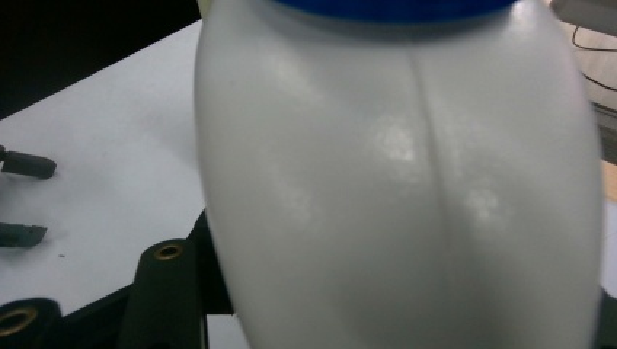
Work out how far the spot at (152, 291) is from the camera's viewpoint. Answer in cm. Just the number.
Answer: 6.0
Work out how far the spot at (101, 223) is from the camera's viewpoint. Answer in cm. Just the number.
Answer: 30.9
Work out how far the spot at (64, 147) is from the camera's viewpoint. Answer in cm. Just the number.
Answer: 37.0
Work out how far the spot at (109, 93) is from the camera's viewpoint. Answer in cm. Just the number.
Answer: 42.7
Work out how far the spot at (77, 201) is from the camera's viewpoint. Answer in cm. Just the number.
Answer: 32.5
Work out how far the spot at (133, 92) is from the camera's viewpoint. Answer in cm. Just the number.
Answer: 42.8
